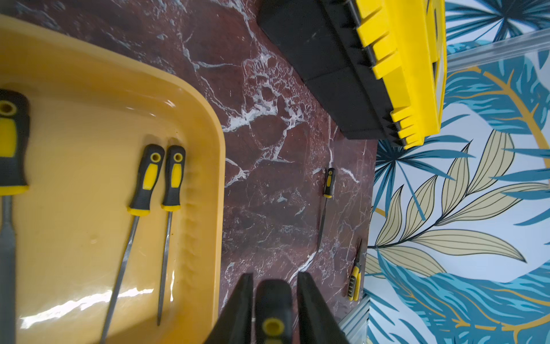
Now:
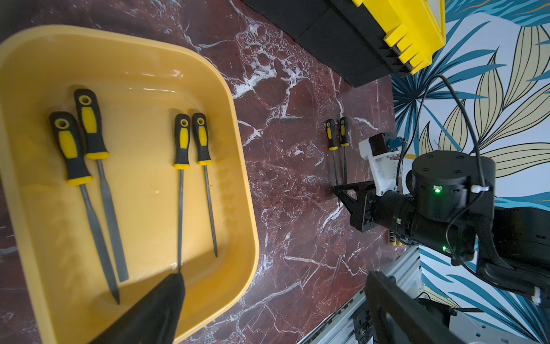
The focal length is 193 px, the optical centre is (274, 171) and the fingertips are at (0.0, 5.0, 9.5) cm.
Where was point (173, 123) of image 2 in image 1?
[141, 154]
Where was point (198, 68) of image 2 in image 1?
[186, 99]
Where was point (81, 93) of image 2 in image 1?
[3, 98]
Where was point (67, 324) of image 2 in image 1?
out of view
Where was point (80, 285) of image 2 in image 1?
out of view
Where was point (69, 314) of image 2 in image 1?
out of view
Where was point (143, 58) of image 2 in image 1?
[115, 74]
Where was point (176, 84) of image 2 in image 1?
[157, 107]
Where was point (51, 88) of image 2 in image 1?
out of view
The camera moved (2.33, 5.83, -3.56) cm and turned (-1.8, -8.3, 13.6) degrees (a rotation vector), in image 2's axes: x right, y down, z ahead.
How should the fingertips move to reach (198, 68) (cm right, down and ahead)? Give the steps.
Same point in image 1: (186, 99)
Lens distortion: small
Without the rotation = (186, 99) rotated by (1.8, 8.3, -13.6) degrees = (203, 115)
Shift in y = 115 − 68 = 47 px
Pixels from centre = 115 − 171 = -56 px
Depth = (focal length × move down − pixels from centre × move ahead) / shift = (193 × 5.83 − (-56) × (-3.56)) / 47 = (1125.19 − 199.36) / 47 = 925.83 / 47 = 19.7 cm
Right of the camera ≈ -7.9 cm
Down from the camera ≈ -9.8 cm
Offset = (right, down, depth) − fingertips = (-7.9, -9.8, 19.7) − (0.0, 5.0, 9.5) = (-7.9, -14.8, 10.2) cm
Between the fingers? no
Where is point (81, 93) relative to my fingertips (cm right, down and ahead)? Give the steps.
Same point in image 1: (3, 98)
Lens distortion: small
Without the rotation = (3, 98) rotated by (1.8, 8.3, -13.6) degrees = (63, 156)
Shift in y = 156 − 93 = 63 px
Pixels from centre = 156 − 171 = -15 px
Depth = (focal length × move down − pixels from centre × move ahead) / shift = (193 × 5.83 − (-15) × (-3.56)) / 63 = (1125.19 − 53.4) / 63 = 1071.79 / 63 = 17.0 cm
Right of the camera ≈ -17.1 cm
Down from the camera ≈ -6.5 cm
Offset = (right, down, depth) − fingertips = (-17.1, -6.5, 17.0) − (0.0, 5.0, 9.5) = (-17.1, -11.5, 7.5) cm
Between the fingers? no
